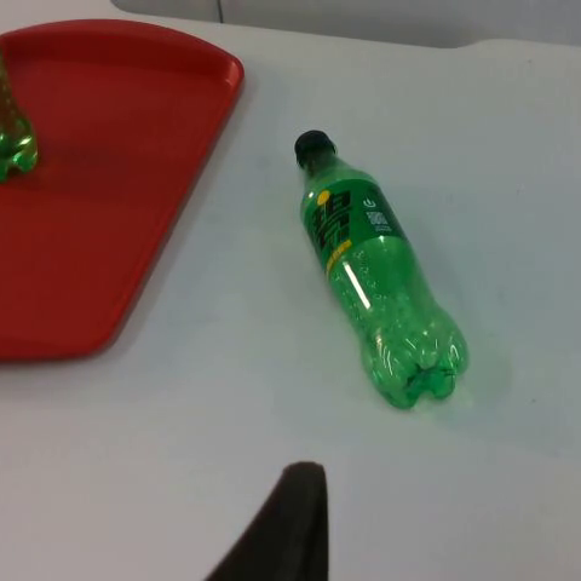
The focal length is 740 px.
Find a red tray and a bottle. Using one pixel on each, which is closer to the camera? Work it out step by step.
Red tray: pixel (127, 102), depth: about 66.4 cm
Bottle: pixel (413, 345), depth: about 43.8 cm
Depths: 43.8 < 66.4
Closer: bottle
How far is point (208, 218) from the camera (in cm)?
56.8
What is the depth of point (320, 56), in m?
0.72
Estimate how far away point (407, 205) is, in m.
0.58
